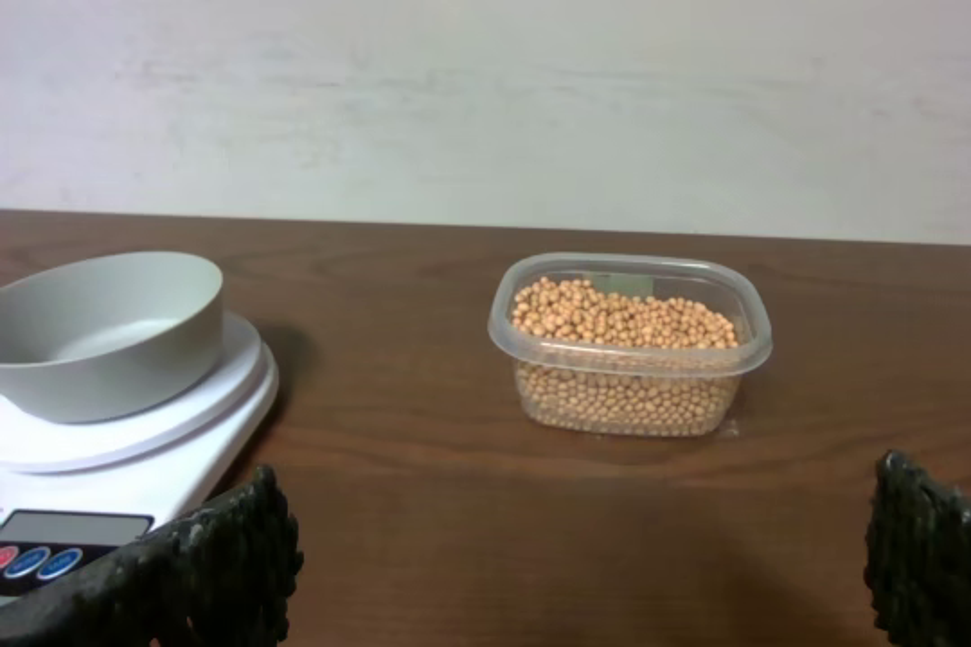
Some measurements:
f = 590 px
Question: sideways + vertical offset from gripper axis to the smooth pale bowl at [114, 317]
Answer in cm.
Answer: Shift 27.8 centimeters to the left and 7.3 centimeters down.

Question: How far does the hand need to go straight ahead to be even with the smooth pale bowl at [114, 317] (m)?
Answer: About 0.246 meters.

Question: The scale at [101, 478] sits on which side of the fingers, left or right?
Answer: Left.

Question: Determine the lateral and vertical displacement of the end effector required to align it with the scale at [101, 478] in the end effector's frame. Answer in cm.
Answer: The in-plane displacement from the gripper axis to the scale at [101, 478] amounts to 23.3 centimeters to the left and 11.9 centimeters down.

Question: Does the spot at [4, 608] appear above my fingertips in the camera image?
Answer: No.

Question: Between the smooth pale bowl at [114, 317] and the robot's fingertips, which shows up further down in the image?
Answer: In the image, the robot's fingertips appear further down.

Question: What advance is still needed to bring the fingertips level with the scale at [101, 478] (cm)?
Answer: It's 15.5 centimeters.

